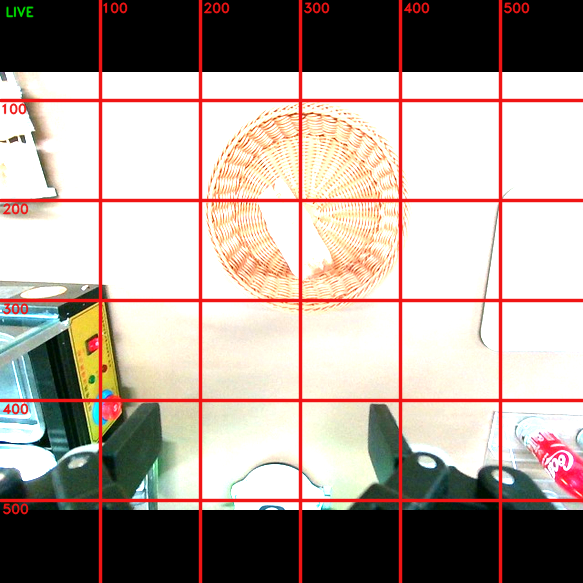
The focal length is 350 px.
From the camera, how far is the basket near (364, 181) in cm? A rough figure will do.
Roughly 52 centimeters.
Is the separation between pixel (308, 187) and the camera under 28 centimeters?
No
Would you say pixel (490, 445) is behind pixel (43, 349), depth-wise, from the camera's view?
Yes
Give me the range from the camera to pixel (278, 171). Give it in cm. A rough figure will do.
About 52 centimeters.
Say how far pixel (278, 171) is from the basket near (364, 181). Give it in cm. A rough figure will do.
approx 13 centimeters
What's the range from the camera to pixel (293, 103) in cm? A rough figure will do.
Its depth is about 45 centimeters.
